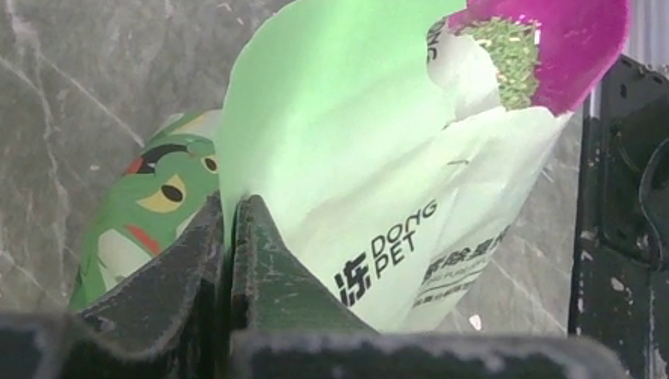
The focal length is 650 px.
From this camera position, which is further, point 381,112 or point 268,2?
point 268,2

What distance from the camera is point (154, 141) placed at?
31.7cm

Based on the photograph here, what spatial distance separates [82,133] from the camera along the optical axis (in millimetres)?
398

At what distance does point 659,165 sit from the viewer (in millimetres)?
549

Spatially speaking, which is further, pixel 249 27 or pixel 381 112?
pixel 249 27

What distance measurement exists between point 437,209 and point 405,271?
2.3cm

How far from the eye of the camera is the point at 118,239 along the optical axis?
0.878 feet

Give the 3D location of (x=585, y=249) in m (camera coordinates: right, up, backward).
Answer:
(0.191, -0.045, -0.528)

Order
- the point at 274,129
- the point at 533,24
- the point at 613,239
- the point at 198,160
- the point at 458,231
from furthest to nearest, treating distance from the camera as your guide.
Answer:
the point at 613,239, the point at 198,160, the point at 533,24, the point at 458,231, the point at 274,129

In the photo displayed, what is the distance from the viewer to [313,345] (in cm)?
3.5

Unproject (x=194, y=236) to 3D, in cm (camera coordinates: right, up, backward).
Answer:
(-2.4, -0.8, -11.2)

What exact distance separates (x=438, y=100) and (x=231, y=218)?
10.1 centimetres

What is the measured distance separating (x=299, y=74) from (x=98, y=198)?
269 mm

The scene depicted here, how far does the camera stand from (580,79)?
0.278 metres

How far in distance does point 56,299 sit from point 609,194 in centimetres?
42.7

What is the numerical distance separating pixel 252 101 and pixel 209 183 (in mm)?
157

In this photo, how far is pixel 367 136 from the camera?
0.598ft

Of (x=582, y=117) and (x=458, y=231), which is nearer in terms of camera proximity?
(x=458, y=231)

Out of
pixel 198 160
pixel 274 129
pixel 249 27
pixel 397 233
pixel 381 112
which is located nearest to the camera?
pixel 274 129

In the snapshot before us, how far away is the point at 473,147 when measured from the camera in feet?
0.743

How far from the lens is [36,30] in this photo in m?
0.409

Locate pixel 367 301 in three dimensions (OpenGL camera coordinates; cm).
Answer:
(0.9, -3.3, -20.3)

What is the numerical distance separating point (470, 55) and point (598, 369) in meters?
0.218
